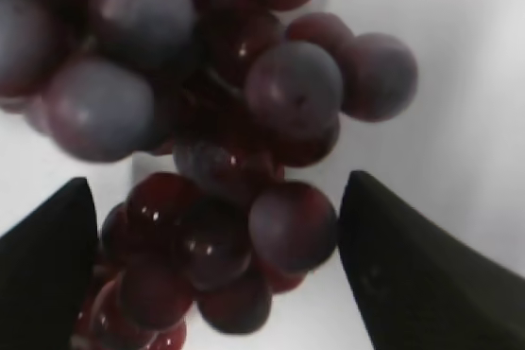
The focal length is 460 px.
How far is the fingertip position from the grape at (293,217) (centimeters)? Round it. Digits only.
5
